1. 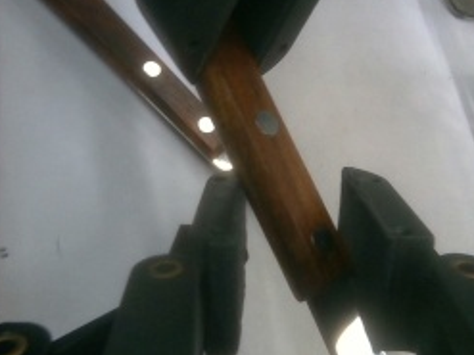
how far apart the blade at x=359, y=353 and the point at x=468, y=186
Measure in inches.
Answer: 6.5
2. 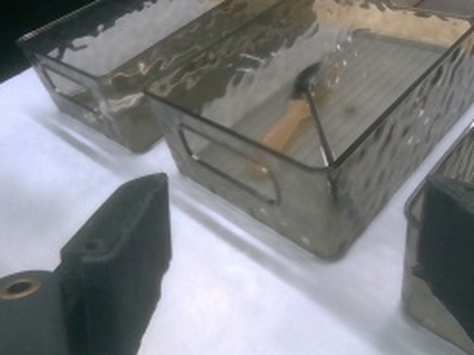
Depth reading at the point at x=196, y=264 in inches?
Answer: 10.4
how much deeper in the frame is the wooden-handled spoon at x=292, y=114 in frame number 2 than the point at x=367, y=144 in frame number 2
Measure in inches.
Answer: 4.7
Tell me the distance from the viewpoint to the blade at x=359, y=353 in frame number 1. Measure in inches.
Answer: 2.9
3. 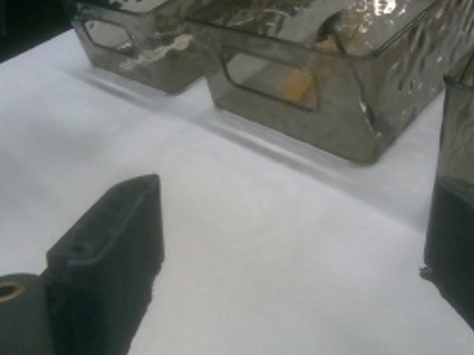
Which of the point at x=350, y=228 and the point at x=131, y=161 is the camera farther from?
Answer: point at x=131, y=161
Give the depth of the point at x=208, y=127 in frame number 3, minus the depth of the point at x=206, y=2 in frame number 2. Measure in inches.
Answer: -8.1
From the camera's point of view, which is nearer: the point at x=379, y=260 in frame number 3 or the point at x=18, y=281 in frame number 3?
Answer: point at x=18, y=281 in frame number 3
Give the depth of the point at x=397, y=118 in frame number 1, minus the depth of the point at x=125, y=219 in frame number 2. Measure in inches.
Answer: 5.0
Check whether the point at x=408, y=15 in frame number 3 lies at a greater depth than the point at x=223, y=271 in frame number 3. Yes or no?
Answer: yes
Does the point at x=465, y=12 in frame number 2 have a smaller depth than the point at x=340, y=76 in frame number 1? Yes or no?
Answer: no
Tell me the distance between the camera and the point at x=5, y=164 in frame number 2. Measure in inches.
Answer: 15.2
